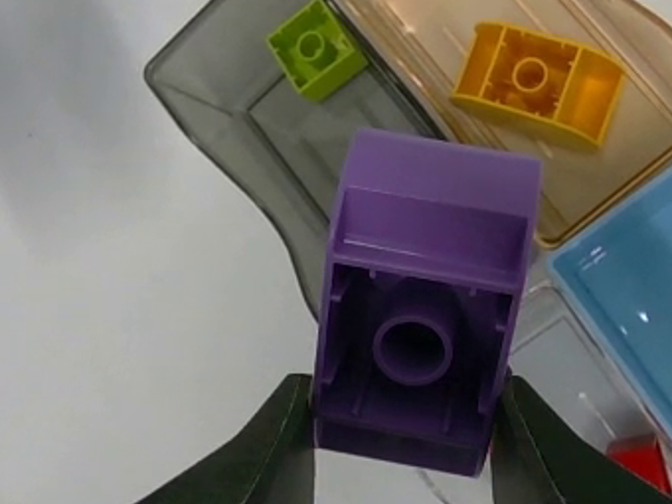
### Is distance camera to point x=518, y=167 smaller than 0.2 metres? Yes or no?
Yes.

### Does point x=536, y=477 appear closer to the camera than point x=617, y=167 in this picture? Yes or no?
Yes.

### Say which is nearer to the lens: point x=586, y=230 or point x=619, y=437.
point x=586, y=230

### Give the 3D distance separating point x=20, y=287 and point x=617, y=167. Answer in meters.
0.311

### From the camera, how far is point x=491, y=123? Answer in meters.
0.315

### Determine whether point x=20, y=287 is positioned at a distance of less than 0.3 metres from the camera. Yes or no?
No.

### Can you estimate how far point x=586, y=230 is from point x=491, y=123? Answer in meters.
0.083

